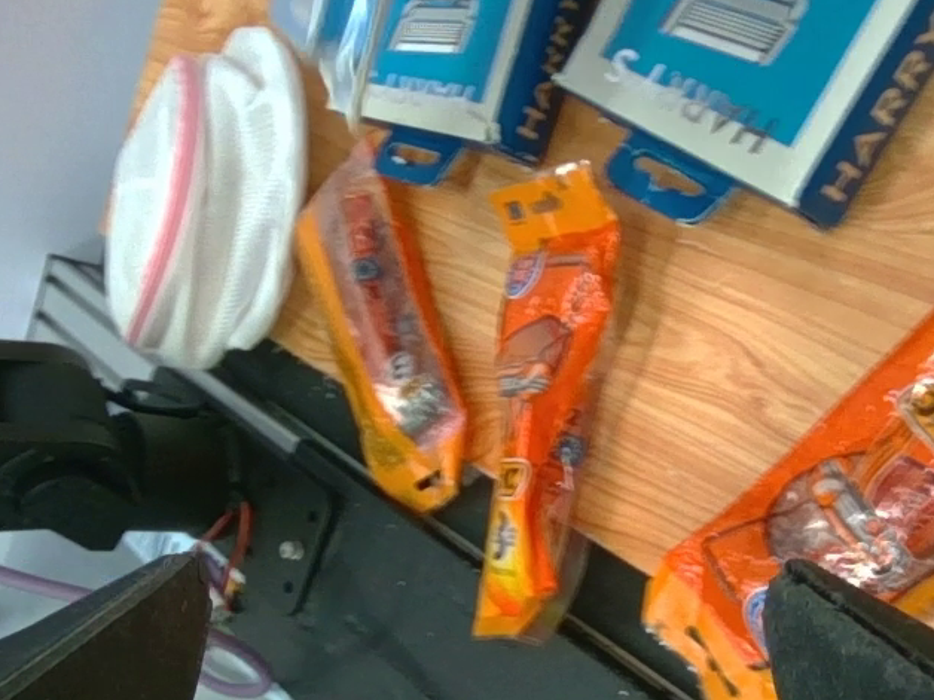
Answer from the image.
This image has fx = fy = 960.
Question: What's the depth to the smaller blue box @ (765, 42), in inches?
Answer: 12.0 inches.

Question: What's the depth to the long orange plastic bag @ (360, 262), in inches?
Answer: 17.3 inches.

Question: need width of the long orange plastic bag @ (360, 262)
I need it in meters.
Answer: 0.050 meters.

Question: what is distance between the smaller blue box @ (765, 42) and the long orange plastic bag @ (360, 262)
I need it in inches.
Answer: 8.0 inches.

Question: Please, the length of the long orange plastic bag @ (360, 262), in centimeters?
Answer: 16.4 centimeters.

